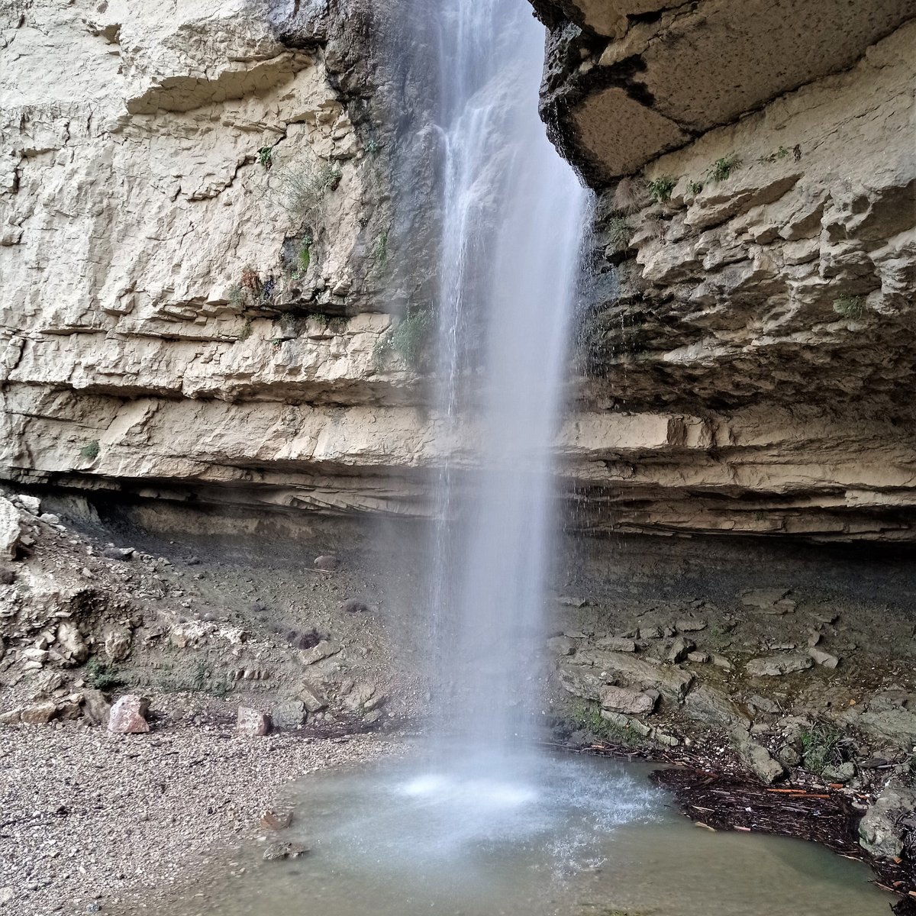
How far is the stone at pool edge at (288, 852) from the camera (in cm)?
422.7
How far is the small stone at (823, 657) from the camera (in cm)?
750.0
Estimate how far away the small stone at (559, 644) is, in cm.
823.4
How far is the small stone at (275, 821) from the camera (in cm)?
469.1
